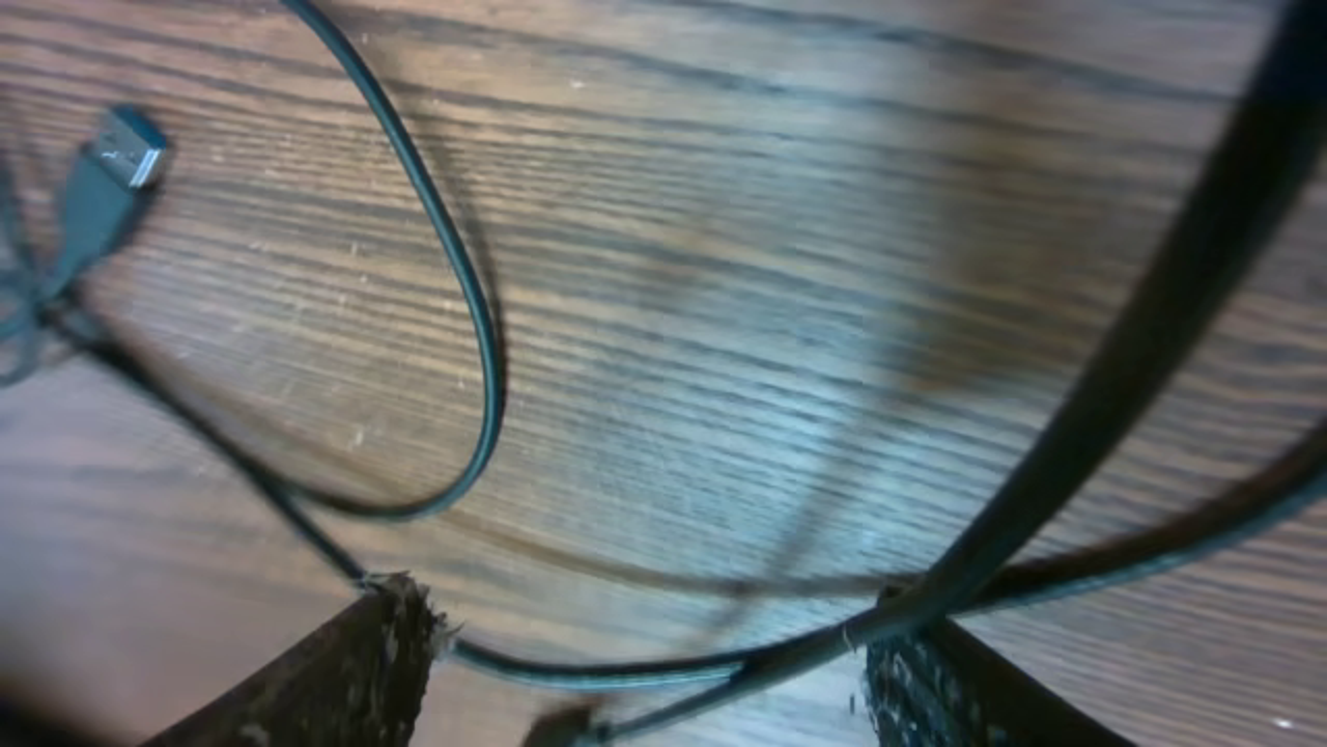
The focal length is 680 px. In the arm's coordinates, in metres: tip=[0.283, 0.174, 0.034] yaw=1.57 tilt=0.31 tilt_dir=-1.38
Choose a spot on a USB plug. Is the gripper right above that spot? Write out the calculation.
USB plug: pixel (115, 154)
Spot straight below the gripper: (726, 446)
Gap right in the picture ≈ -0.147 m
Gap up in the picture ≈ 0.047 m
Picture right, in the arm's axes = (cos(yaw), sin(yaw)) = (cos(1.57), sin(1.57)) = (0.001, 1.000)
Picture up, in the arm's axes = (-sin(yaw), cos(yaw)) = (-1.000, 0.001)
Move = gap right × picture right + gap up × picture up = -0.147 × (0.001, 1.000) + 0.047 × (-1.000, 0.001) = (-0.047, -0.147) m
New position = tip + move = (0.283, 0.174) + (-0.047, -0.147) = (0.236, 0.027) m
Length of the move = √((-0.047)² + (-0.147)²) = 0.154 m
Lined up (within 0.02 m)? 0.154 ≥ 0.02, so no
